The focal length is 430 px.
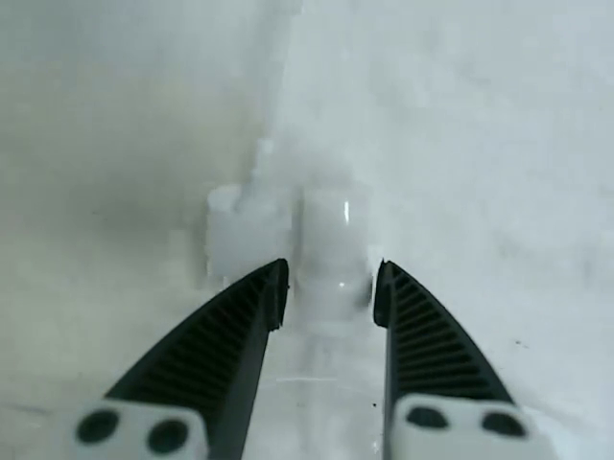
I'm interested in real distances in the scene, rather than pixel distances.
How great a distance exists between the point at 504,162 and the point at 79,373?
158 mm

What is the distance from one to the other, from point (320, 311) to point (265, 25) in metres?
0.084

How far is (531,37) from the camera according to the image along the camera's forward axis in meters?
0.107

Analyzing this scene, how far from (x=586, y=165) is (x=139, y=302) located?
0.458 ft

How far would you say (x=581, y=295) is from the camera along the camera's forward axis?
0.133 metres

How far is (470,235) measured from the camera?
0.127 meters

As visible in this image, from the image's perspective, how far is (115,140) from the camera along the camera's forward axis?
12.1cm

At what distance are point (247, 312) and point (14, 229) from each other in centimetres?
8.2

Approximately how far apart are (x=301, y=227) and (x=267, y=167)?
21mm

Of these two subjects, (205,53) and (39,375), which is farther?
(39,375)

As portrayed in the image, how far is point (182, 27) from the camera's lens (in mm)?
110

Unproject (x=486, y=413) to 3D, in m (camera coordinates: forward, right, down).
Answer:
(0.076, 0.030, 0.032)

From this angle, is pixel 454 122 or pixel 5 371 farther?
pixel 5 371

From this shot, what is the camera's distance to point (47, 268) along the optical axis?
0.139m

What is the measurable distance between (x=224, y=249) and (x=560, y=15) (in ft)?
0.356

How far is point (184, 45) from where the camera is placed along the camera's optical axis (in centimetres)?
11.1

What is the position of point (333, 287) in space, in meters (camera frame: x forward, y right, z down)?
(0.133, 0.005, 0.017)

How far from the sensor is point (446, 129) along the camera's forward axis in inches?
4.57

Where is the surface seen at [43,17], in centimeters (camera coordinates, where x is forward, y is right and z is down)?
(11.0, -7.0, -5.5)

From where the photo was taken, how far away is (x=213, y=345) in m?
0.098
